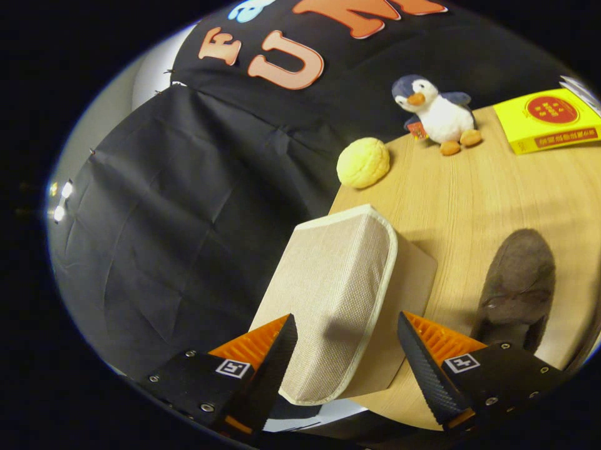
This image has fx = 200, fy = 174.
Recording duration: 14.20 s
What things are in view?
Penguin toy, yellow ball-like item, beige box, brown shoe, yellow box, table
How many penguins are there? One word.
One
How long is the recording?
The recording lasts 14.20 s.
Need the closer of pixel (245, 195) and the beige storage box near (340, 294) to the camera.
The closer one is the beige storage box near (340, 294).
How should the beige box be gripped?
Grip it gently by an edge so its fabric-like sides don't get crushed.
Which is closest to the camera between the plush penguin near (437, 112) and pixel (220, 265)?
It looks like the plush penguin near (437, 112) is nearer.
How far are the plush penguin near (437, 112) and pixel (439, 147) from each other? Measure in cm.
11.8 cm
